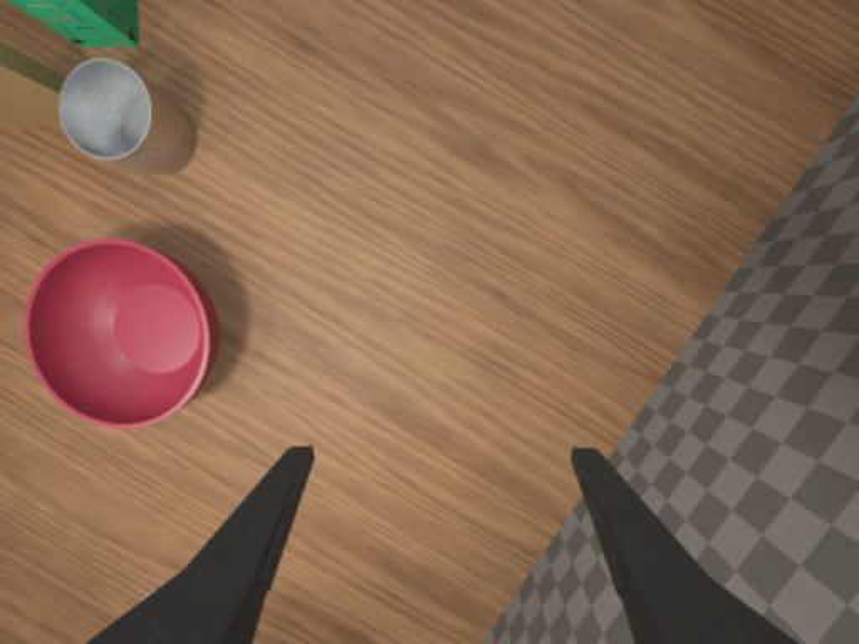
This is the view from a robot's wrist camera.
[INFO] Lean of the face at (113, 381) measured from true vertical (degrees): 50
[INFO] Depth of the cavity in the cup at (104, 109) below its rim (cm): 5
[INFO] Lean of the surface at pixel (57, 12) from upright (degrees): 0
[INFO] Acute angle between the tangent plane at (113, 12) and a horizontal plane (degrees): 90
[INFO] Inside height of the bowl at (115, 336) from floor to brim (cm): 4
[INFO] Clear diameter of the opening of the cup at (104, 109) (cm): 6
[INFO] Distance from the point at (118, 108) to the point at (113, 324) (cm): 16
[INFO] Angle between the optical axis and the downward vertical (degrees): 6
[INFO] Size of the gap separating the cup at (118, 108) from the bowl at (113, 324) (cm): 5
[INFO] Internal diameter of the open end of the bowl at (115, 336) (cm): 13
